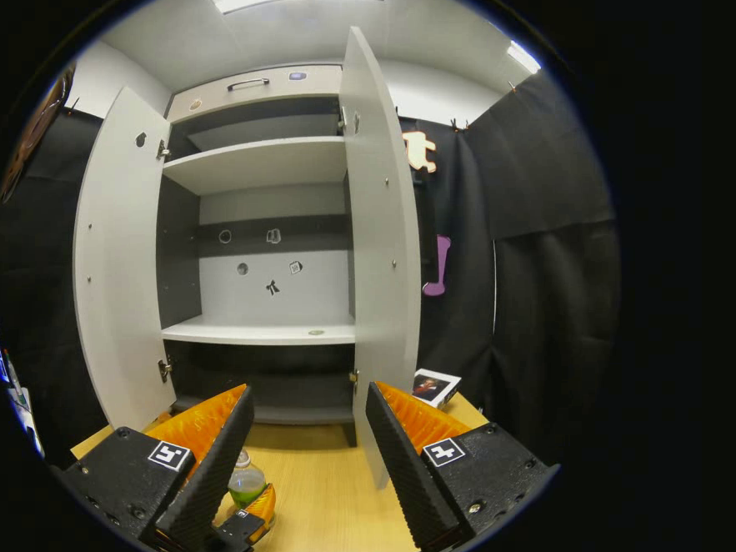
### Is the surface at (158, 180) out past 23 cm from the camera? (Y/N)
Y

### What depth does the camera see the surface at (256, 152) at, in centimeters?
approximately 47.7 cm

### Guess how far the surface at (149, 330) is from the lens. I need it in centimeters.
approximately 41.2 cm

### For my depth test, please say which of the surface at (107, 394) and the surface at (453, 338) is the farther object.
the surface at (453, 338)

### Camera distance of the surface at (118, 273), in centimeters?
approximately 31.7 cm

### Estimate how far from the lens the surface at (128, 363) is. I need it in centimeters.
approximately 31.2 cm

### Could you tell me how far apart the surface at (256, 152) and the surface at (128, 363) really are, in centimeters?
approximately 62.3 cm

